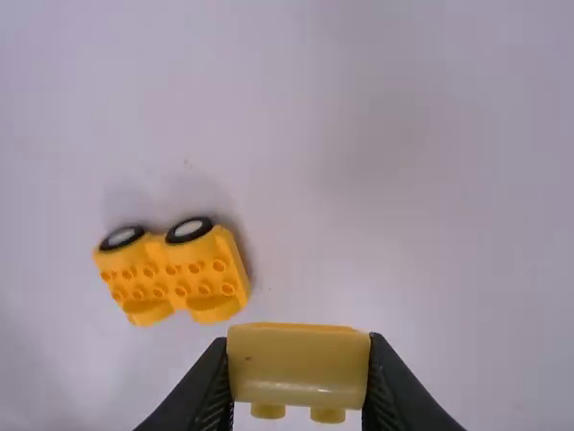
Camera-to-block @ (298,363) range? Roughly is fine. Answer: Around 8 cm
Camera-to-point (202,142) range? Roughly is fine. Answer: Around 20 cm
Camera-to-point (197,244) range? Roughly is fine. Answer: Around 20 cm
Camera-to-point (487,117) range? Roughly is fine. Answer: Around 17 cm
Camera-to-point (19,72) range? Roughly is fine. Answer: Around 21 cm
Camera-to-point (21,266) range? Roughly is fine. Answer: Around 28 cm
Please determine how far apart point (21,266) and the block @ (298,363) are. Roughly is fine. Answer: Around 28 cm
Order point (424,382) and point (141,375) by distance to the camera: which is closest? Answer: Point (424,382)
